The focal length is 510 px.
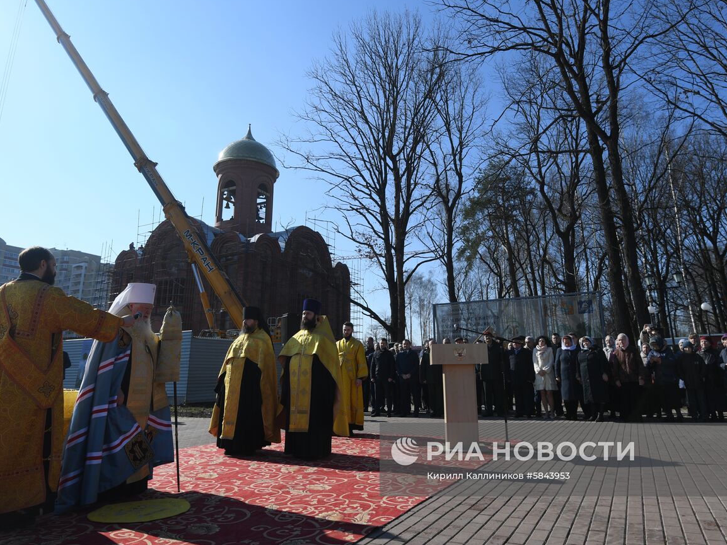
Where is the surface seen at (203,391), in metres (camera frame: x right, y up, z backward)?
(-5.10, -3.81, -16.48)

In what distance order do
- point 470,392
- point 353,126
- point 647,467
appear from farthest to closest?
point 353,126 > point 470,392 > point 647,467

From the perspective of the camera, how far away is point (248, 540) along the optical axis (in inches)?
131

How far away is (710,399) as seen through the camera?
10212 millimetres

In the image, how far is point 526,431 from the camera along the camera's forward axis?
883 cm

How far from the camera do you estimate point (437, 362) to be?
638cm

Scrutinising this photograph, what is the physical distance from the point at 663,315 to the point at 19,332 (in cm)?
2474

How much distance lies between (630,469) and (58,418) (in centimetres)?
550

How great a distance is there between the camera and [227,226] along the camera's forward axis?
114ft

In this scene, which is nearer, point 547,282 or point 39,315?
point 39,315

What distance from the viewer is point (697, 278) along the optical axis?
102 ft

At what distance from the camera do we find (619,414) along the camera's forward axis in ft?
37.2

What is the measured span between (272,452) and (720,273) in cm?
2462

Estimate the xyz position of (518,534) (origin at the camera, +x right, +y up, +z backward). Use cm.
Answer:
(103, -174, -336)

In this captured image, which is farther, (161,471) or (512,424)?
(512,424)

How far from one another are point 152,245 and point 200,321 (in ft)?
21.4

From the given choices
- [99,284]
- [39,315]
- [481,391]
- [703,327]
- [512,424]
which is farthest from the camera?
[99,284]

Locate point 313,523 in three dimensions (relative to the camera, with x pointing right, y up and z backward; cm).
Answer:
(-36, -180, -366)

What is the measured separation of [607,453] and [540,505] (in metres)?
3.06

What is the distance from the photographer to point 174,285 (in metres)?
31.5

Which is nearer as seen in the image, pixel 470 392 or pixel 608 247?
pixel 470 392

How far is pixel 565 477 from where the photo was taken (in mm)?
5101

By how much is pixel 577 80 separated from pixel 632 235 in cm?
427
